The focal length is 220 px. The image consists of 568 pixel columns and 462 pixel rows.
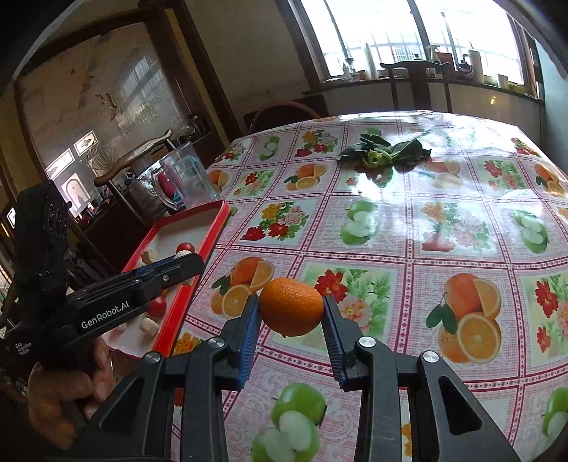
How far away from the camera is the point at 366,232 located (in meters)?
0.25

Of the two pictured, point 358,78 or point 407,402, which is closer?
point 407,402

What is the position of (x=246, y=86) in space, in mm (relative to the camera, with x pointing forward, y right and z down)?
(1480, -361, -1347)

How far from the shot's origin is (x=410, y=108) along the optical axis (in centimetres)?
104.9

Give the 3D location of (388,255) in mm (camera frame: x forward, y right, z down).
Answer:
(215, 106, 11)

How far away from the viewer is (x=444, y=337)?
0.434 feet

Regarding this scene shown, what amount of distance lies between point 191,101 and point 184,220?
154.0 centimetres

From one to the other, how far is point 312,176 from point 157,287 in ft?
1.09

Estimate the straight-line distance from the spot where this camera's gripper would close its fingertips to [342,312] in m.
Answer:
0.08

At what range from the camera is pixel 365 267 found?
0.705 feet

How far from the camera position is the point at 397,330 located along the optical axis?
0.16 metres

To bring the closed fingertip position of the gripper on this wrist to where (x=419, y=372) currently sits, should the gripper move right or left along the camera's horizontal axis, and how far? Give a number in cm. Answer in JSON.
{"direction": "right", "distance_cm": 4.6}

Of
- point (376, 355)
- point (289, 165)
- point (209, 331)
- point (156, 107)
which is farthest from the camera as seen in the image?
point (156, 107)

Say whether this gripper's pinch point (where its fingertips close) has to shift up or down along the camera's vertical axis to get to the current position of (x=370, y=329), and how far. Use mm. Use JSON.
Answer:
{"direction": "down", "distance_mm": 35}

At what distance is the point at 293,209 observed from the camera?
333 mm

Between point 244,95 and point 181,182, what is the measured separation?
1.65 meters

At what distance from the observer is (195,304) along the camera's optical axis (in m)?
0.25

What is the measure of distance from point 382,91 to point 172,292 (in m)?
1.59

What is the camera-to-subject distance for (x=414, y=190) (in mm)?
272

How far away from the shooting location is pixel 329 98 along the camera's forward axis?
134.9cm

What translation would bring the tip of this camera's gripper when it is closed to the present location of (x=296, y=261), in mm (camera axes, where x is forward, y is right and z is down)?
(123, 8, -17)

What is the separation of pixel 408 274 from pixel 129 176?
156.4 cm

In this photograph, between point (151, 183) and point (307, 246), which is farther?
point (151, 183)

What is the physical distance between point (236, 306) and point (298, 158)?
0.34m

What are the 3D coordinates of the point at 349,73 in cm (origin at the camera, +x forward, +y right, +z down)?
(118.6, 44.6, -124.6)

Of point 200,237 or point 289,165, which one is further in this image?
point 289,165

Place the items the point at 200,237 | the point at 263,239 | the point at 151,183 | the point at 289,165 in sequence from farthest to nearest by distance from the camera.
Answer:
the point at 151,183 > the point at 289,165 > the point at 200,237 > the point at 263,239
